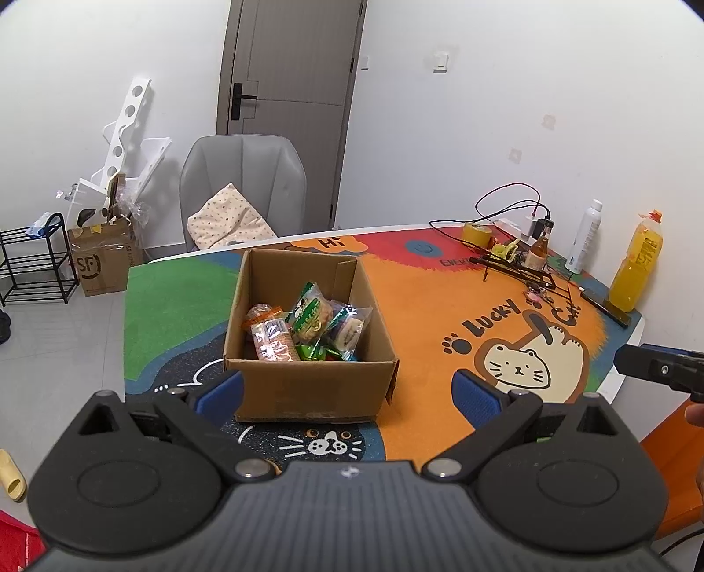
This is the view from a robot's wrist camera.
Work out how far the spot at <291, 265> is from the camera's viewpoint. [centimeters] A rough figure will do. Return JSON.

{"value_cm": 44}

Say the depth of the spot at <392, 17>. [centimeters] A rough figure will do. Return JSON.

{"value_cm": 140}

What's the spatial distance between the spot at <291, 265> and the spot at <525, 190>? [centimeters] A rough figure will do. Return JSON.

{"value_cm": 102}

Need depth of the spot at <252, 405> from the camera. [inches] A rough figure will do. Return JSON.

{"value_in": 11}

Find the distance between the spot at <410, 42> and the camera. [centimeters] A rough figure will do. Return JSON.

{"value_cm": 135}

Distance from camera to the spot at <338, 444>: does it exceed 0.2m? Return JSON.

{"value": true}

